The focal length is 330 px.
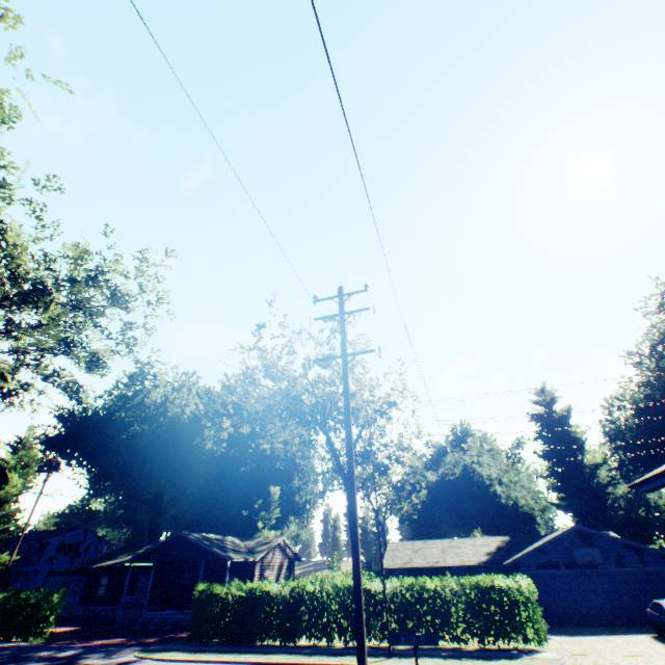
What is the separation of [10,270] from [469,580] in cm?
2691

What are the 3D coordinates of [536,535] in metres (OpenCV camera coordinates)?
(20.38, 20.28, 33.19)

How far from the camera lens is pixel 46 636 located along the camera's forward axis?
2367cm

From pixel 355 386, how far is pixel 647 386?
1429 inches

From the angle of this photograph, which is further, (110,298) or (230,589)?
(230,589)

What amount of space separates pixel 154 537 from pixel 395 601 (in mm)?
55419

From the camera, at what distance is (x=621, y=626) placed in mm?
21328

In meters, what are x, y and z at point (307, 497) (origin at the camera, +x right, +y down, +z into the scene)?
(-5.16, 33.40, 67.44)

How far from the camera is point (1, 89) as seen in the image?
10.9 m

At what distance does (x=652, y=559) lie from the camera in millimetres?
23234

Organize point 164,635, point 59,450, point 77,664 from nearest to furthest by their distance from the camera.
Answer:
point 77,664, point 164,635, point 59,450

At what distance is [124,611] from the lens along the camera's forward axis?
28359 millimetres

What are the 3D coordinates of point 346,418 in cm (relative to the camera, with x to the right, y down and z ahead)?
(40, 245, 951)

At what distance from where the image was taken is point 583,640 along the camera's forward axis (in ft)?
58.5

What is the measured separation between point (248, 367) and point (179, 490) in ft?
101

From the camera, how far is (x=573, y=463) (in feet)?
135

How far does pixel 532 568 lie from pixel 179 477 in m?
54.1

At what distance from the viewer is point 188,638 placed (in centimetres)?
2036

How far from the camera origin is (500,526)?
58406mm

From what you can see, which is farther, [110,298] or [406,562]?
[406,562]

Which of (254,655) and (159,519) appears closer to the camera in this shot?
(254,655)

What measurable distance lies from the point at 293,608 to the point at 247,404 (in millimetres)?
41414

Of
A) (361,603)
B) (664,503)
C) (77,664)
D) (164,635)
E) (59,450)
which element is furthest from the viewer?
(664,503)
